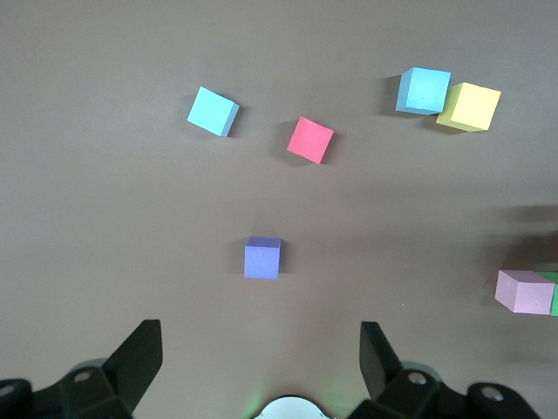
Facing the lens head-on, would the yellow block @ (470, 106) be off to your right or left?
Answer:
Left.
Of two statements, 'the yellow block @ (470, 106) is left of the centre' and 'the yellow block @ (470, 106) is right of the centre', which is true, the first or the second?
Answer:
The second.
